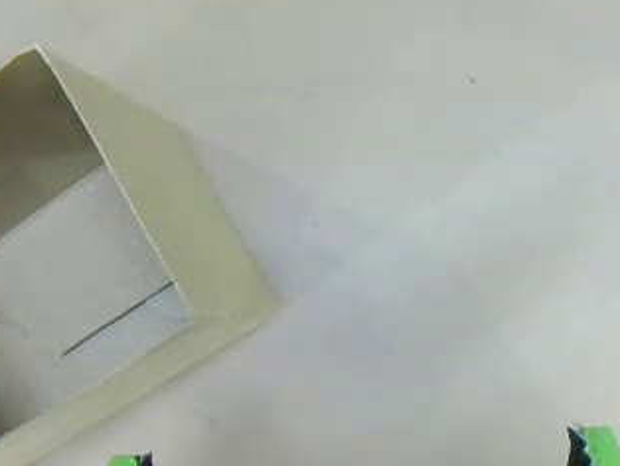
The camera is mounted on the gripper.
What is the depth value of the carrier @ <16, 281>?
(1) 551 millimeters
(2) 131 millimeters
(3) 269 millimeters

(3) 269 millimeters

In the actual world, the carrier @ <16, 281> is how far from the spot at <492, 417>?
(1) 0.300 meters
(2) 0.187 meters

(2) 0.187 meters

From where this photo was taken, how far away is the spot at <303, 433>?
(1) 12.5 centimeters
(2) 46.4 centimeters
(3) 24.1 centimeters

(3) 24.1 centimeters

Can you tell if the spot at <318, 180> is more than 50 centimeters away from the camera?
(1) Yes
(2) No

(2) No

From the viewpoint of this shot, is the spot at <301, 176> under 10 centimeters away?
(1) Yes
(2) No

(2) No

